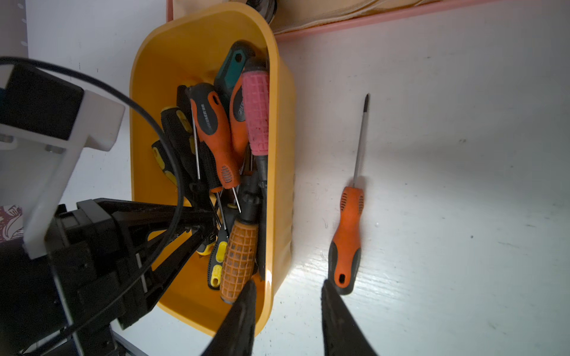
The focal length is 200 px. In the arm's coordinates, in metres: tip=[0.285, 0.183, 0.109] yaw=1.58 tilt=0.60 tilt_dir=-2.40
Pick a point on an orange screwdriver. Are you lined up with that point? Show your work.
Orange screwdriver: at (343, 251)
Going straight down, the gripper lands at: (331, 232)
Error right in the image: about 0.015 m
Error up in the image: about -0.007 m
Image right, in the arm's axes = (cos(yaw), sin(yaw)) = (cos(1.58), sin(1.58)) = (-0.009, 1.000)
Image up, in the arm's axes = (-sin(yaw), cos(yaw)) = (-1.000, -0.009)
Move = error right * image right + error up * image up = 0.015 * (-0.009, 1.000) + (-0.007) * (-1.000, -0.009) = (0.007, 0.015) m
Goal = tip + move = (0.285, 0.183) + (0.007, 0.015) = (0.292, 0.198) m
Distance to move = sqrt(0.007^2 + 0.015^2) = 0.017 m
Lined up (within 0.02 m)? 0.017 < 0.02, so yes
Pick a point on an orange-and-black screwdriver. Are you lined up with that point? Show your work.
Orange-and-black screwdriver: at (208, 113)
Going straight down, the gripper lands at: (331, 232)
Error right in the image: about -0.093 m
Error up in the image: about 0.098 m
Image right, in the arm's axes = (cos(yaw), sin(yaw)) = (cos(1.58), sin(1.58)) = (-0.009, 1.000)
Image up, in the arm's axes = (-sin(yaw), cos(yaw)) = (-1.000, -0.009)
Move = error right * image right + error up * image up = -0.093 * (-0.009, 1.000) + 0.098 * (-1.000, -0.009) = (-0.097, -0.094) m
Goal = tip + move = (0.285, 0.183) + (-0.097, -0.094) = (0.188, 0.089) m
Distance to move = sqrt((-0.097)^2 + (-0.094)^2) = 0.135 m
Lined up (within 0.02 m)? 0.135 >= 0.02, so no
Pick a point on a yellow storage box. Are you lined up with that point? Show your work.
Yellow storage box: at (183, 52)
Going straight down, the gripper lands at: (331, 232)
Error right in the image: about -0.142 m
Error up in the image: about 0.162 m
Image right, in the arm's axes = (cos(yaw), sin(yaw)) = (cos(1.58), sin(1.58)) = (-0.009, 1.000)
Image up, in the arm's axes = (-sin(yaw), cos(yaw)) = (-1.000, -0.009)
Move = error right * image right + error up * image up = -0.142 * (-0.009, 1.000) + 0.162 * (-1.000, -0.009) = (-0.161, -0.143) m
Goal = tip + move = (0.285, 0.183) + (-0.161, -0.143) = (0.124, 0.040) m
Distance to move = sqrt((-0.161)^2 + (-0.143)^2) = 0.215 m
Lined up (within 0.02 m)? 0.215 >= 0.02, so no
